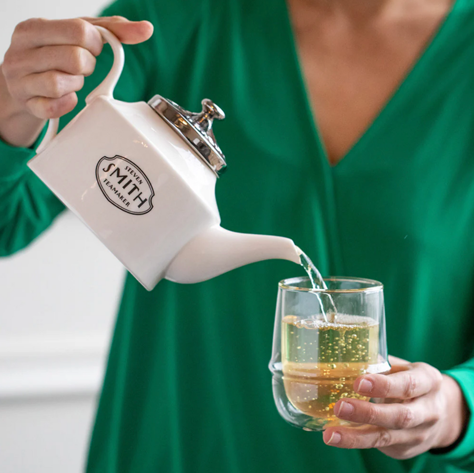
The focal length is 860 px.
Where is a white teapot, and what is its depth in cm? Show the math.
Position in the image: (149, 185)
Endpoints: (77, 116), (235, 267)
Size in pixels = sqrt((235 - 77)^2 + (267 - 116)^2) = 219 px
Physical size ≈ 16.0 cm
Distance = focal length * physical size / size in pixels = 860 * 16.0 / 219 = 62.8 cm
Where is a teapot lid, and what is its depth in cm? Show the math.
Position in the image: (194, 128)
Endpoints: (160, 95), (226, 164)
Size in pixels = sqrt((226 - 160)^2 + (164 - 95)^2) = 95 px
Physical size ≈ 7.1 cm
Distance = focal length * physical size / size in pixels = 860 * 7.1 / 95 = 64.3 cm
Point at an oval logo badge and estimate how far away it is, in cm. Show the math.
Position in the image: (124, 184)
Endpoints: (100, 159), (149, 211)
Size in pixels = sqrt((149 - 100)^2 + (211 - 159)^2) = 71 px
Physical size ≈ 5.2 cm
Distance = focal length * physical size / size in pixels = 860 * 5.2 / 71 = 63.0 cm
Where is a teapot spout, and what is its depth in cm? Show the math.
Position in the image: (226, 253)
Endpoints: (167, 267), (292, 242)
Size in pixels = sqrt((292 - 167)^2 + (267 - 242)^2) = 127 px
Physical size ≈ 9.7 cm
Distance = focal length * physical size / size in pixels = 860 * 9.7 / 127 = 65.7 cm
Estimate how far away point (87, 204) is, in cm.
62.4
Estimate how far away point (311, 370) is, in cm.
64.6
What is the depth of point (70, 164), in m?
0.63
